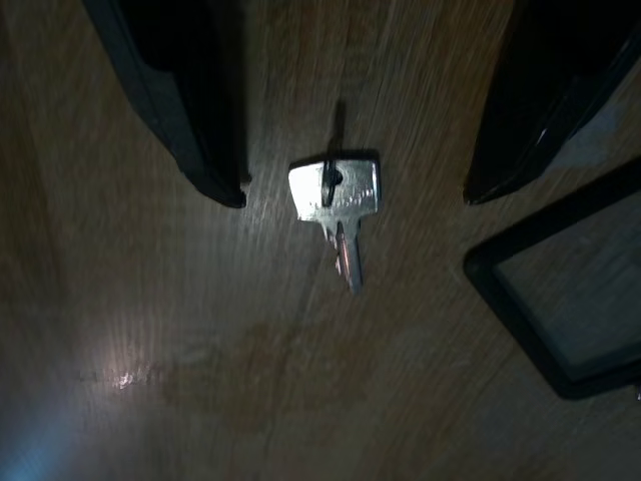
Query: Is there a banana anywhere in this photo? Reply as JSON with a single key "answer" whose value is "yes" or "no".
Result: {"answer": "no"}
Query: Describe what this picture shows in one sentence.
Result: A small silver key sits against a brown wood-grain surface between two dark gripper fingers, with part of a black frame-like object at the right.
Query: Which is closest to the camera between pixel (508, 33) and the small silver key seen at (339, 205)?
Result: Pixel (508, 33)
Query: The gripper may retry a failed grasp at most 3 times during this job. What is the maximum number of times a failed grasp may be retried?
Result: A failed grasp may be retried at most 3 times.
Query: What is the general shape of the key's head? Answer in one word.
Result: Rectangular
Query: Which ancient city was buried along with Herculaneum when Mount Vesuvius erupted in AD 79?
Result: Pompeii
